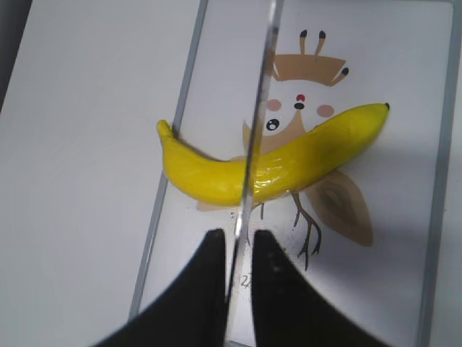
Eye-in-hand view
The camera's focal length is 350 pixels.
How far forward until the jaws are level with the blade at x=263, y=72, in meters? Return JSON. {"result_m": 0.216}
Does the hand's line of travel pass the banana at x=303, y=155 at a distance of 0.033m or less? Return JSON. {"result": false}
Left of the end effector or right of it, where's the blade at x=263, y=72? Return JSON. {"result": "right"}
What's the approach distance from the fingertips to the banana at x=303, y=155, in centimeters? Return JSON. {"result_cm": 13.8}
